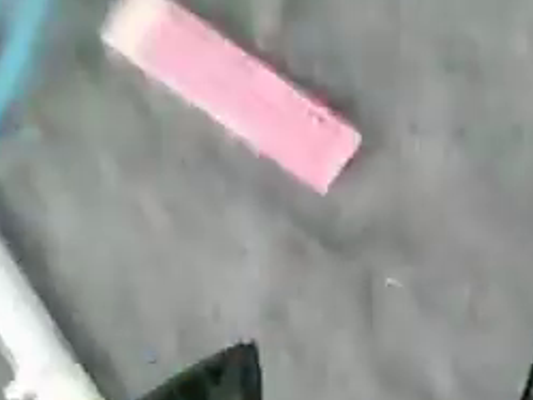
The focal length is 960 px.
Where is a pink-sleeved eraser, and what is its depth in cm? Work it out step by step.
Position in the image: (153, 33)
Endpoints: (117, 7), (343, 165)
Span in the image = sqrt((343 - 117)^2 + (165 - 7)^2) = 276 px
Real span: about 6.0 cm
Distance from the camera = focal length * real span / span in the image = 960 * 6.0 / 276 = 20.9 cm
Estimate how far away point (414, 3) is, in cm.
22.0
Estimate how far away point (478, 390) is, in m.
0.234
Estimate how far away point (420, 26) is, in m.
0.221
